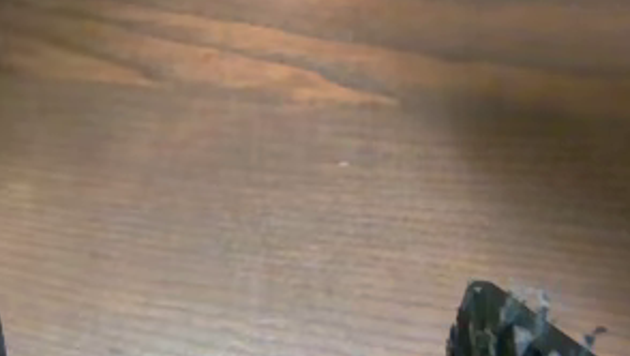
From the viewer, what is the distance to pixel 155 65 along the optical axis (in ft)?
1.004

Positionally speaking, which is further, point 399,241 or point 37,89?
point 37,89

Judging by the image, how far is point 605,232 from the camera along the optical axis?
0.874 ft

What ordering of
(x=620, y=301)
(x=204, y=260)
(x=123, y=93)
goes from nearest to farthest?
(x=620, y=301)
(x=204, y=260)
(x=123, y=93)

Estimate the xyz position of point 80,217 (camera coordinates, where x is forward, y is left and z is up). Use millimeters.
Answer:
(295, 102, -18)

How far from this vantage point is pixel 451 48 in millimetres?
289

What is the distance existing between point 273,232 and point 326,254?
0.075ft

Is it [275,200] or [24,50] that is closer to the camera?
[275,200]

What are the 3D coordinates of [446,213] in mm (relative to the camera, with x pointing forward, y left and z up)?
(275, -48, -13)

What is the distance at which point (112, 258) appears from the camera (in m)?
0.289

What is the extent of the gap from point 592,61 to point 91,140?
0.209 metres

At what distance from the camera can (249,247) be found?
28.2 centimetres

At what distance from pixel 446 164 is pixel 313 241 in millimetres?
59

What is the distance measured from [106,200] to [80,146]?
0.095ft

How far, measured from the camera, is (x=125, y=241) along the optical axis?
29.0 cm

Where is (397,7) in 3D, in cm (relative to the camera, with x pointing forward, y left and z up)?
(29.6, -3.4, 7.2)

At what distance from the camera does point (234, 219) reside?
286 mm

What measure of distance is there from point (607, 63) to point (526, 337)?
216 millimetres

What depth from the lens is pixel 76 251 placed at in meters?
0.292

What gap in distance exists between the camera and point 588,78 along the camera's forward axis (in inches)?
10.98

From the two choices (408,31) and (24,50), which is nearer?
(408,31)

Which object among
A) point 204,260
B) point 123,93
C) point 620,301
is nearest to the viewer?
point 620,301

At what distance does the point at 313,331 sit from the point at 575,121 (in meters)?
0.126
